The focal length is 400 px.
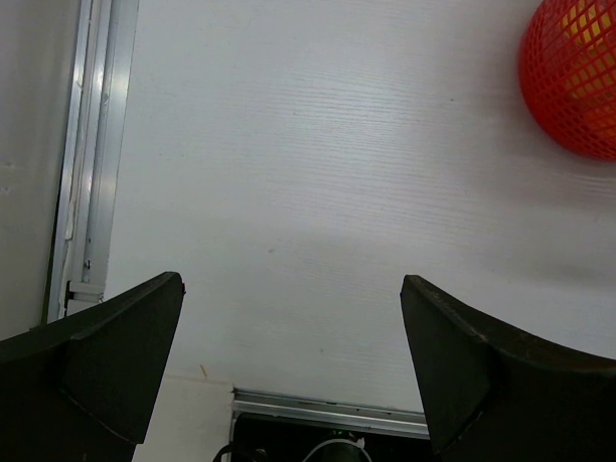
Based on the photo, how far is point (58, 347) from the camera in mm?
78

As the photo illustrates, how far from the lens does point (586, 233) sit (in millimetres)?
363

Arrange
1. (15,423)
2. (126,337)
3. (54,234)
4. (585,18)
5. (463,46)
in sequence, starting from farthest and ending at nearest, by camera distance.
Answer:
(54,234), (463,46), (585,18), (126,337), (15,423)

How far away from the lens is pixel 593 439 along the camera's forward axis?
2.12 inches

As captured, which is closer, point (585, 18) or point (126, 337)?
point (126, 337)

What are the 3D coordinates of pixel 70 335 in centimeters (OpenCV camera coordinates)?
(-5.2, 2.3, 8.5)

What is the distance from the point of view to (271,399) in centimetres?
37.0

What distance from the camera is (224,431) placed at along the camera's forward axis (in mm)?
366

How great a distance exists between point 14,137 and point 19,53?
74 millimetres

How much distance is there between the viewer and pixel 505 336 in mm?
85

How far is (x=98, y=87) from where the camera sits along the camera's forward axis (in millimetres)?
389

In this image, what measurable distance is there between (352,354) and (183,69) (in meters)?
0.310

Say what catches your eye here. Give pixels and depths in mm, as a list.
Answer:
- metal rail (90, 144): 392 mm
- bin (583, 79): 281 mm

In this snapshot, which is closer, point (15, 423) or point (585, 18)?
point (15, 423)

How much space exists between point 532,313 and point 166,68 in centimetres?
41.1

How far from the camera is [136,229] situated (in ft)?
1.220

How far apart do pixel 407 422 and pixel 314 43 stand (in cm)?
36.4

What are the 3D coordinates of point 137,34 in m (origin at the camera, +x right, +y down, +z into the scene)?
(-0.160, -0.184, 0.369)
